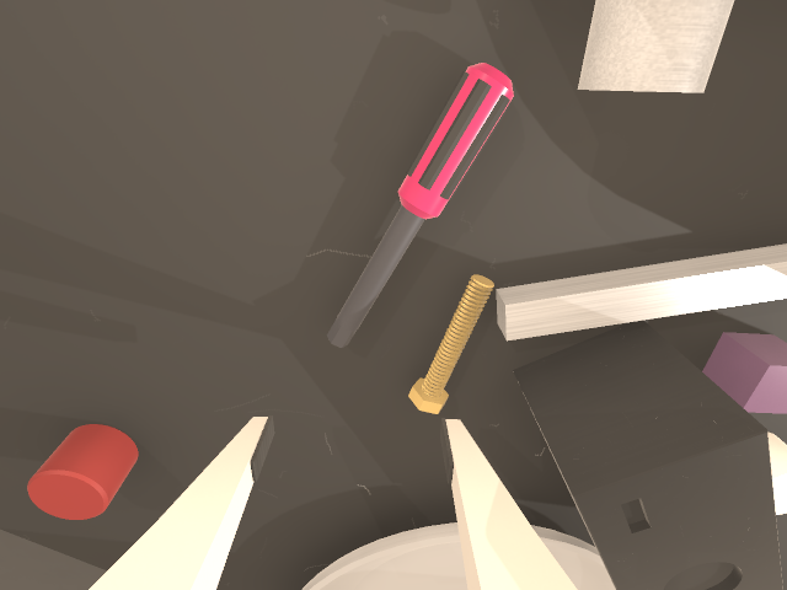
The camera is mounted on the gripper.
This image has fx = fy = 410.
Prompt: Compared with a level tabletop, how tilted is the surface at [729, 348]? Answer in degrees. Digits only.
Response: 90

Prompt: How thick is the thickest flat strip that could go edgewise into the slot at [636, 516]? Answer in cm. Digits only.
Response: 0.7

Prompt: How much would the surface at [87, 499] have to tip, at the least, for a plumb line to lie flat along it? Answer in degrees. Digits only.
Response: 90

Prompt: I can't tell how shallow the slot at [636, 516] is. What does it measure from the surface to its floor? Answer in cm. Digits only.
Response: 0.3

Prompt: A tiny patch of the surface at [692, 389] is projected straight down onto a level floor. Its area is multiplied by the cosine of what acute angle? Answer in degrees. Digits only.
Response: 90

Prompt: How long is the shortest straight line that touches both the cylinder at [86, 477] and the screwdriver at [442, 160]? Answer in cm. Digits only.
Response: 11.9

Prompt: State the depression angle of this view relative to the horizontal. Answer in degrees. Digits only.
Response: 63

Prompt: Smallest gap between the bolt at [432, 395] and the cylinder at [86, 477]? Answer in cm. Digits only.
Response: 13.9

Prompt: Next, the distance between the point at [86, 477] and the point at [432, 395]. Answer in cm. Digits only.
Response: 15.3

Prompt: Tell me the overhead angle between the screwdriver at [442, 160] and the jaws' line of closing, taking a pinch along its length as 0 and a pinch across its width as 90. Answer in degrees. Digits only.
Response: 62

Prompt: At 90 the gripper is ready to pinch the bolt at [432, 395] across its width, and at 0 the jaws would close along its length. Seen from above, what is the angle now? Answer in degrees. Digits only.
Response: 73

